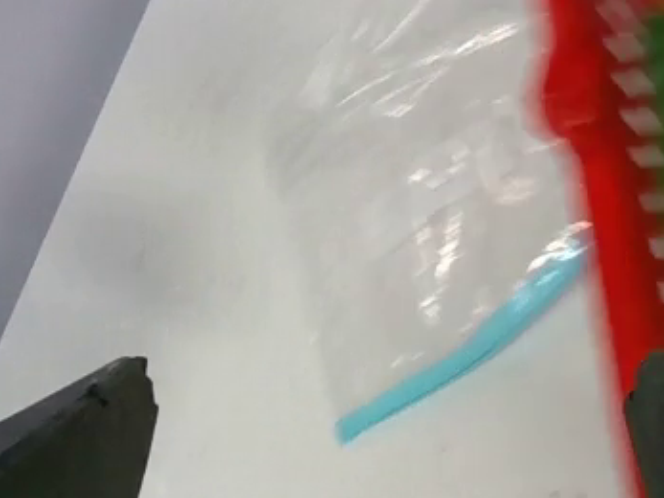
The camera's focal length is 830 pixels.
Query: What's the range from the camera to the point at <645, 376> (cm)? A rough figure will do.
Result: 14 cm
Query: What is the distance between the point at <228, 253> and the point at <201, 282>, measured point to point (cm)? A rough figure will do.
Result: 3 cm
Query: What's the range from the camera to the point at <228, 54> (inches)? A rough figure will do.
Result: 30 in
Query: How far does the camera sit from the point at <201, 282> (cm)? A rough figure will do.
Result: 69 cm
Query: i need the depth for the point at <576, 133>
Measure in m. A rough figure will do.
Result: 0.25 m
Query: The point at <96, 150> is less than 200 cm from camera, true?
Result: Yep
